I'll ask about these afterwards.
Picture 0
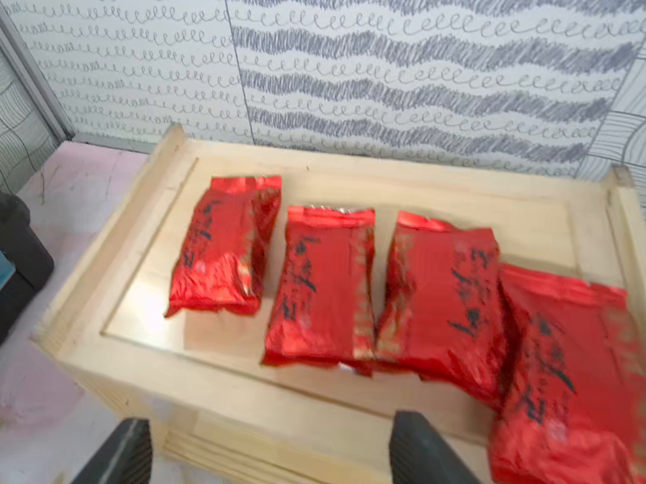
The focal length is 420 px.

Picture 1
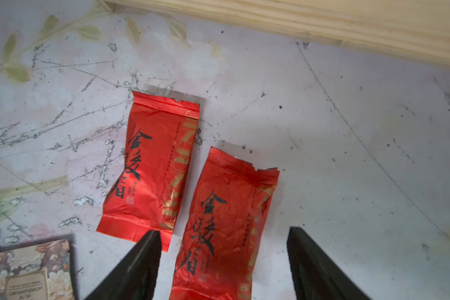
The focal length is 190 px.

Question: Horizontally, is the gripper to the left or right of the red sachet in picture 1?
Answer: right

